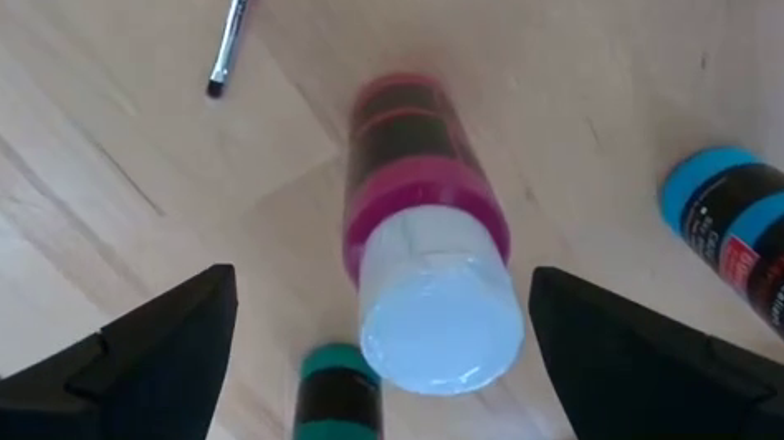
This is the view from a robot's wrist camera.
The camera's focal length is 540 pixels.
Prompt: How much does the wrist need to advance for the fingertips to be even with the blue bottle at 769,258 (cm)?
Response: Close to 2.6 cm.

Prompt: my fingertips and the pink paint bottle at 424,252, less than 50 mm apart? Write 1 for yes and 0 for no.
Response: 1

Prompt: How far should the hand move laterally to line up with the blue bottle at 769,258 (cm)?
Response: Best guess: 9.9 cm right.

